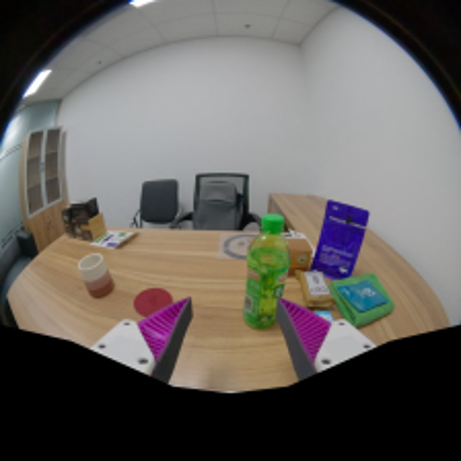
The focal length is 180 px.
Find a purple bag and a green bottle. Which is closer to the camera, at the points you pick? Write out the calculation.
Purple bag: at (340, 237), depth ≈ 38.5 cm
Green bottle: at (266, 274), depth ≈ 23.8 cm
Comparison: 23.8 < 38.5
Closer to the camera: green bottle
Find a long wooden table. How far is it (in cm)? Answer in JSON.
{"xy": [206, 264], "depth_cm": 48.2}
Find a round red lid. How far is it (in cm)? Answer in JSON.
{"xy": [157, 301], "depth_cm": 33.7}
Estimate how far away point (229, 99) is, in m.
1.347
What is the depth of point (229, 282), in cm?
41.3
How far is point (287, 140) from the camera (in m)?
1.495
